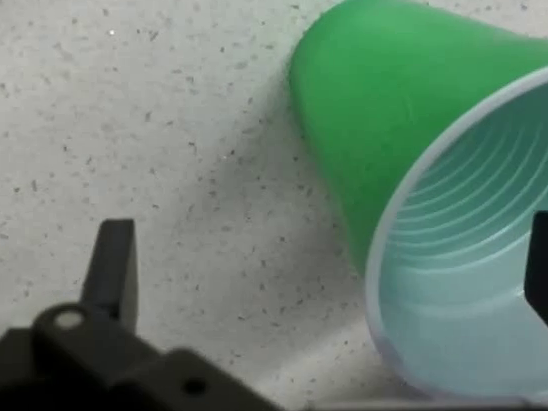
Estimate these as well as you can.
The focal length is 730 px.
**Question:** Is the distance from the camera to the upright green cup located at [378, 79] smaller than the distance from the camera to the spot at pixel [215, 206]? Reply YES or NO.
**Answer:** YES

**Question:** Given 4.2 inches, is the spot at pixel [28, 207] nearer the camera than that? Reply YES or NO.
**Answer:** NO

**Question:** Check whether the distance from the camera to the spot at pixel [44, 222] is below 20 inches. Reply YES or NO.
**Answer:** YES

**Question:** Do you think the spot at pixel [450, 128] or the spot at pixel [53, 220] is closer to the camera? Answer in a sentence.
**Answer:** Out of the spot at pixel [450, 128] and the spot at pixel [53, 220], closest to the camera is the spot at pixel [450, 128].

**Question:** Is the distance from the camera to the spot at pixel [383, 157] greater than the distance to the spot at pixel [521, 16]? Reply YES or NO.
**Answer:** NO

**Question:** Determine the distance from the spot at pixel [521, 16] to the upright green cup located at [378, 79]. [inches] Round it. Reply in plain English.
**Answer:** Straight-line distance, the spot at pixel [521, 16] to the upright green cup located at [378, 79]: 4 inches.

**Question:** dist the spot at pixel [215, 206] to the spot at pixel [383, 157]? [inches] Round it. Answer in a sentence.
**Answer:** The spot at pixel [215, 206] and the spot at pixel [383, 157] sit about 5 inches from each other.

